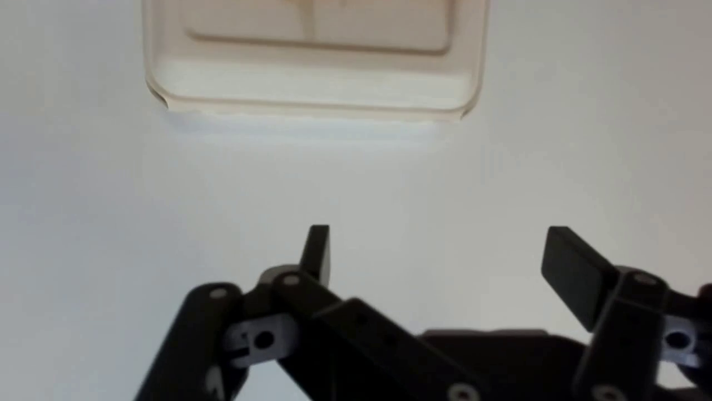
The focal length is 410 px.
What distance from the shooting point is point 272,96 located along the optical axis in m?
0.288

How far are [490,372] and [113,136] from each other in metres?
0.325

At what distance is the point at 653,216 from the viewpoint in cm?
35.4

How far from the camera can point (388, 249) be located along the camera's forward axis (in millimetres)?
320

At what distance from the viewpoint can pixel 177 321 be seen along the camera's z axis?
0.099 m

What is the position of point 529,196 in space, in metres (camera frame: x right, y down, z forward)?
(0.142, -0.004, 0.341)

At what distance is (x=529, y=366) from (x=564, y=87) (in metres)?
0.340

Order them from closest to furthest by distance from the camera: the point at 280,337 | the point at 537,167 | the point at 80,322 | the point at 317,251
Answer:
the point at 280,337
the point at 317,251
the point at 80,322
the point at 537,167

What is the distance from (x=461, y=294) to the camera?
326 mm

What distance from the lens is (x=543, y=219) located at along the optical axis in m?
0.341

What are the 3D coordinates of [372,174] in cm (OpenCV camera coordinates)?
(1.1, -2.3, 32.9)

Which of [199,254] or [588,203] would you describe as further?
[588,203]

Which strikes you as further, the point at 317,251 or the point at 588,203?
the point at 588,203

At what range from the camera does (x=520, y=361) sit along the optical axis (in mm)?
87

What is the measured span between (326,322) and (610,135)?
36.3cm

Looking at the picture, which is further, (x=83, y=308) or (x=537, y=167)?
(x=537, y=167)

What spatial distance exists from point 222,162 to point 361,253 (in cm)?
12.9

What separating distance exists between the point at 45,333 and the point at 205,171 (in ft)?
0.519

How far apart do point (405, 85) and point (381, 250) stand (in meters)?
0.125

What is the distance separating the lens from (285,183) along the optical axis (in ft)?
1.051

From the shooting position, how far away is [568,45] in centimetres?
36.7

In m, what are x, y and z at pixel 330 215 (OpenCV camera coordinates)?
(-0.023, 0.010, 0.317)

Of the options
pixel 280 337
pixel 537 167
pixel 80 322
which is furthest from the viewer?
pixel 537 167
